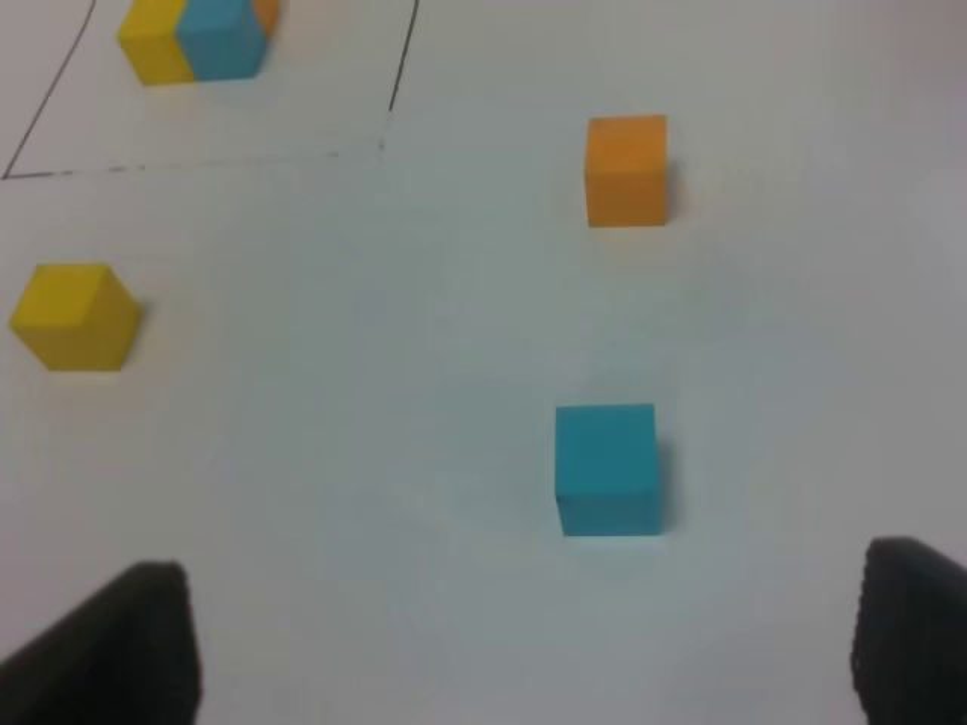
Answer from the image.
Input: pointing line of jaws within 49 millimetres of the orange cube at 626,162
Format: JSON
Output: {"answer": false}
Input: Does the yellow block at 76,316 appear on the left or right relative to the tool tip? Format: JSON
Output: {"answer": "left"}
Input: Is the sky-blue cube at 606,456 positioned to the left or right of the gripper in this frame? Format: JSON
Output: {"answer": "right"}
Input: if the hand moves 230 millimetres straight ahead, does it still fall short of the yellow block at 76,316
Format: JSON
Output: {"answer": true}
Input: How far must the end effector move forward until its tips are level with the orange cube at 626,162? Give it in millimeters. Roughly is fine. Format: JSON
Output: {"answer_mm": 360}
